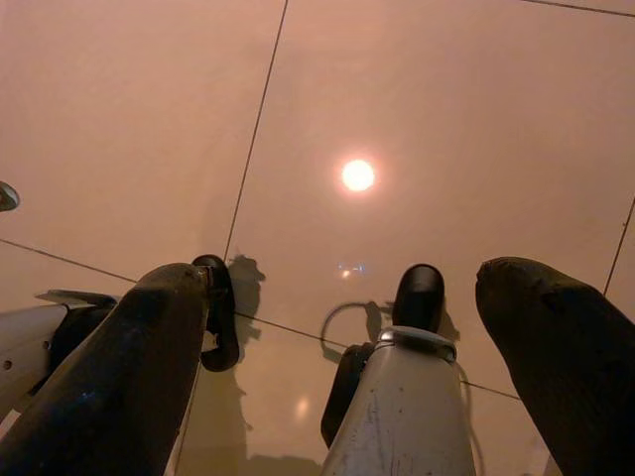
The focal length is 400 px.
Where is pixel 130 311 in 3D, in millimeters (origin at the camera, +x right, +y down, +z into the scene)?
(-33, 14, 72)

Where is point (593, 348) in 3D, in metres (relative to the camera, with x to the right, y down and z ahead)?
(0.044, 0.018, 0.064)

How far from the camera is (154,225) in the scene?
0.67 meters

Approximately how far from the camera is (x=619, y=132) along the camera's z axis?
0.57 meters

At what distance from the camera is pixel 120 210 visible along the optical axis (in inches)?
26.73

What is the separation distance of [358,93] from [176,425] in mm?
599

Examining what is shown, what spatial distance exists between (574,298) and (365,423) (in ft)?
0.45

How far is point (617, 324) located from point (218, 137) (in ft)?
2.11

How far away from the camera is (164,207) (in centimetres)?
66.8

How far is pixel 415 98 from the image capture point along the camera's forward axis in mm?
599

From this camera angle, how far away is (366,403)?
0.20 meters

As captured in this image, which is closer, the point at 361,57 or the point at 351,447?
the point at 351,447

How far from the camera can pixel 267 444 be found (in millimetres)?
662

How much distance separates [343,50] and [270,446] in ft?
2.11

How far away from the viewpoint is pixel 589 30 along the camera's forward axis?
56.8 cm

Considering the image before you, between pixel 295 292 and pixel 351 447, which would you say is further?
pixel 295 292

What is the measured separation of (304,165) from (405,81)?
0.641 feet

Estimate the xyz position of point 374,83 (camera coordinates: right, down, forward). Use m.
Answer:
(0.085, -0.227, 0.609)

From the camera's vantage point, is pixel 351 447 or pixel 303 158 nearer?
pixel 351 447

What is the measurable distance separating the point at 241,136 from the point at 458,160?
1.103ft

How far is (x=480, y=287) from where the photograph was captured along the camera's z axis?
0.10m
